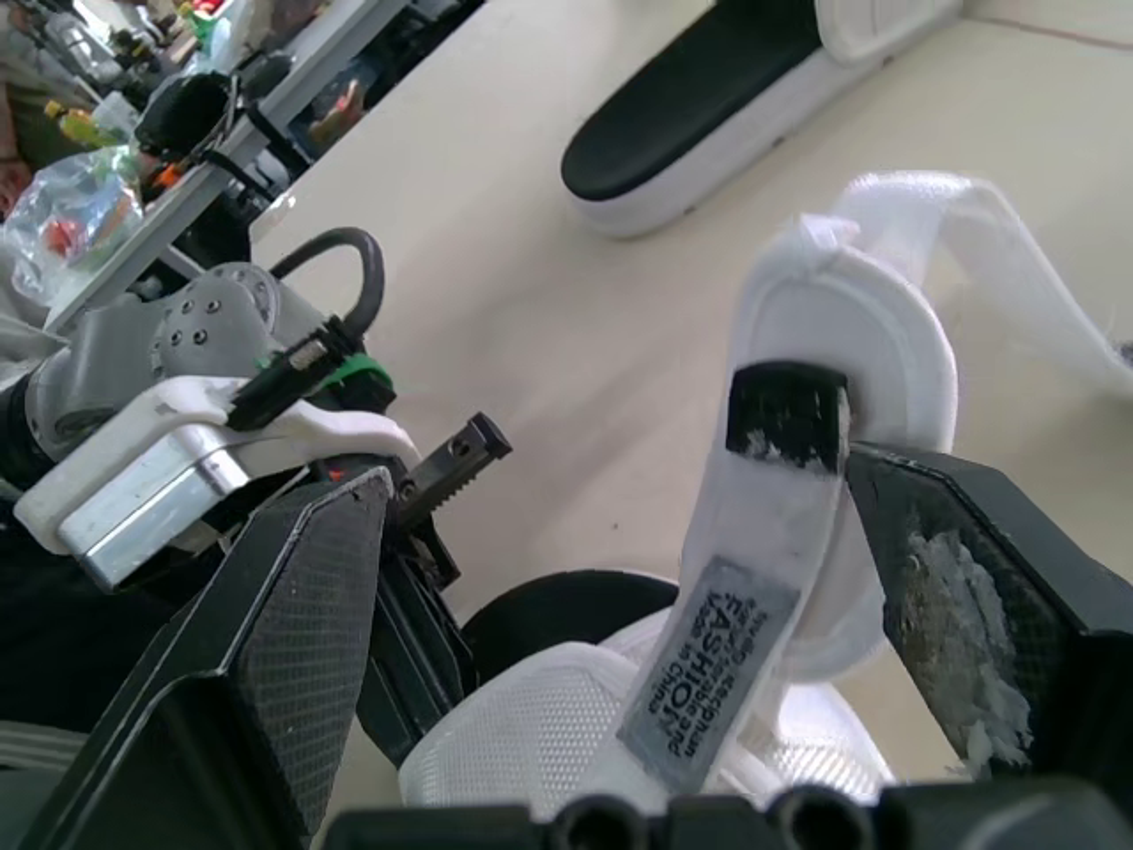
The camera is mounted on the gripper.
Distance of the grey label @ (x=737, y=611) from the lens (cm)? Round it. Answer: 11cm
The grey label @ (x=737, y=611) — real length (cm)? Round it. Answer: 4cm
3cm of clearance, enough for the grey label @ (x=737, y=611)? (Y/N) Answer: Y
